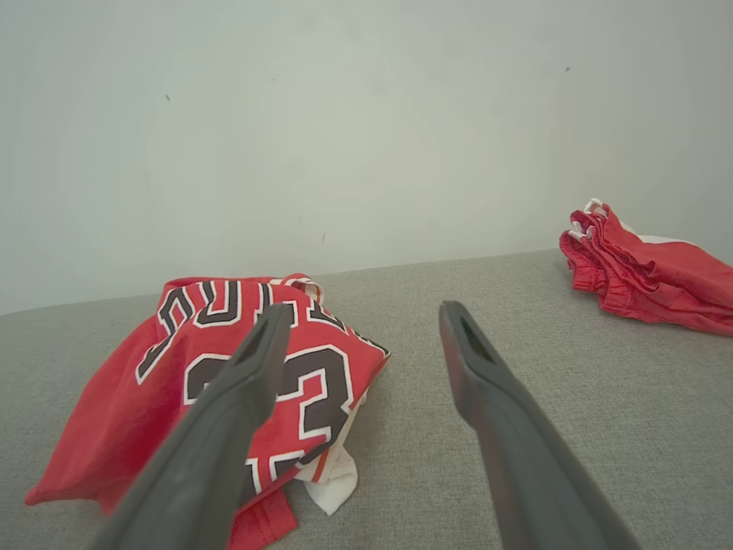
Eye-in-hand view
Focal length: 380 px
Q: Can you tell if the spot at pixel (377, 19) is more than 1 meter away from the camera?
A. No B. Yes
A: A. No
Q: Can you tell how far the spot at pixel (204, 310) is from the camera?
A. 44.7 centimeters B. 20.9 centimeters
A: B. 20.9 centimeters
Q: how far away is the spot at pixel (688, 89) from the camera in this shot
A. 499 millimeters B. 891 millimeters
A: A. 499 millimeters
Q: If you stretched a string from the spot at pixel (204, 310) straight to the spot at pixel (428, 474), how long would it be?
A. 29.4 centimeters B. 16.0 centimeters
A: B. 16.0 centimeters
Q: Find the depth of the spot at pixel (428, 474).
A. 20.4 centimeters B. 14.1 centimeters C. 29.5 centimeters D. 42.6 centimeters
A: A. 20.4 centimeters
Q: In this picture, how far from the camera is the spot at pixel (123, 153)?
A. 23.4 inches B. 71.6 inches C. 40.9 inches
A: A. 23.4 inches
